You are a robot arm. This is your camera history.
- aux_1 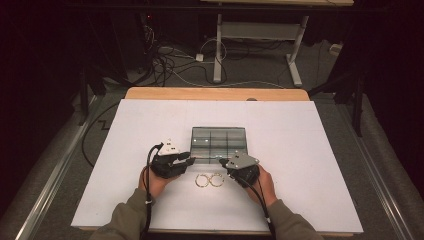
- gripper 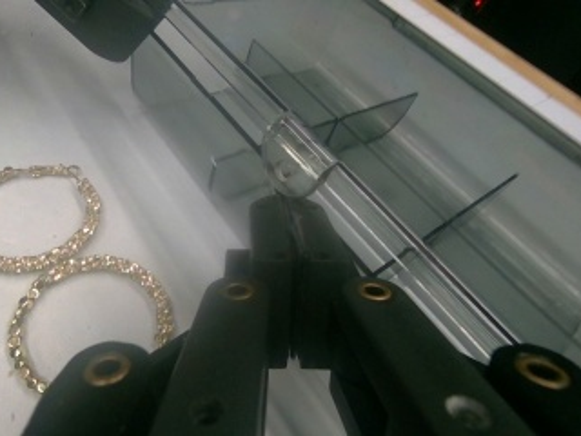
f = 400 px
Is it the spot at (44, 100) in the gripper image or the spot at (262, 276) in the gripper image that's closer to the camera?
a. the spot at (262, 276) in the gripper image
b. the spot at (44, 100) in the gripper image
a
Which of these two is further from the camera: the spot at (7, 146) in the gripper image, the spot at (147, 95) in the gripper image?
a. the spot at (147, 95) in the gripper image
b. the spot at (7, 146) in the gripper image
a
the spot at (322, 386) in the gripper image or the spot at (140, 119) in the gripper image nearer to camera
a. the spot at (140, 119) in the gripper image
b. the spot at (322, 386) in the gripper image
b
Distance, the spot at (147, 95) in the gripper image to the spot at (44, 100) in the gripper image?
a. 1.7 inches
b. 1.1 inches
a
